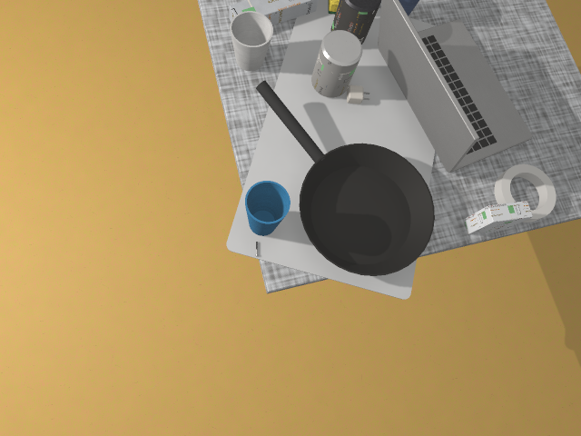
<question>So how far away from us is the cup @ column 266, row 206 in this picture (cm)? Don't use digits.</question>
<answer>Seventy-six centimetres</answer>
<question>Please compute the straight-line distance between the pan @ column 360, row 203 and the laptop @ column 437, row 94. In cm, please. Don't use digits.</question>
<answer>Twenty-two centimetres</answer>
<question>Depth of the pan @ column 360, row 203 from the viewer (cm)? Don't use digits.</question>
<answer>Eighty-one centimetres</answer>
<question>What's the depth to the spot at pixel column 435, row 85 (cm)? Don't use digits.</question>
<answer>Seventy-one centimetres</answer>
